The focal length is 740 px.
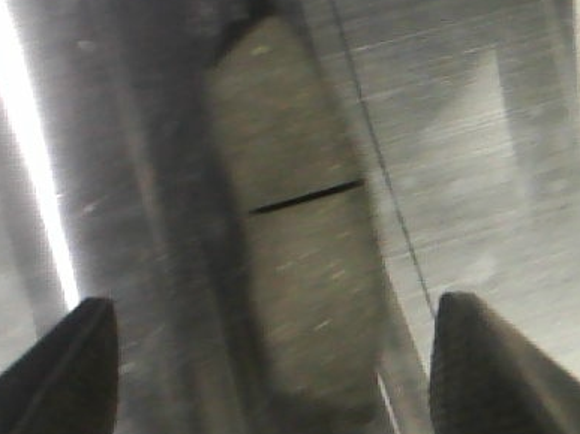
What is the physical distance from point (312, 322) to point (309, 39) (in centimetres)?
8.0

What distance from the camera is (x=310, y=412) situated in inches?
8.26

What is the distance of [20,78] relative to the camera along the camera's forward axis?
20.4 centimetres

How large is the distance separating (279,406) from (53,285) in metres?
0.070

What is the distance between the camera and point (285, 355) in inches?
8.16

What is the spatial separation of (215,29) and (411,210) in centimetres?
7.6

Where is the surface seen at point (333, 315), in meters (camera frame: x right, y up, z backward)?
(0.012, -0.027, -0.209)

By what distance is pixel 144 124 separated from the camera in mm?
205

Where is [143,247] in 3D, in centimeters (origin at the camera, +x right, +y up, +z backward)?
(-4.1, -0.8, -20.6)

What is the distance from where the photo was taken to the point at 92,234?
20.6cm

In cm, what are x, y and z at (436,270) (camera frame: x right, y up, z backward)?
(4.2, -1.5, -21.4)

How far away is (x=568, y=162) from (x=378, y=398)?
8.7cm

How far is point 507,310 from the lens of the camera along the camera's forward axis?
0.709 feet

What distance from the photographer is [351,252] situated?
0.209 metres

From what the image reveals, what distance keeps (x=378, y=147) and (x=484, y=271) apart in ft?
0.153

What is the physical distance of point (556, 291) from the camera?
0.217 metres

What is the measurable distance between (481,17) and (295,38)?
2.16 inches

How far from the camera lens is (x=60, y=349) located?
9.8 centimetres
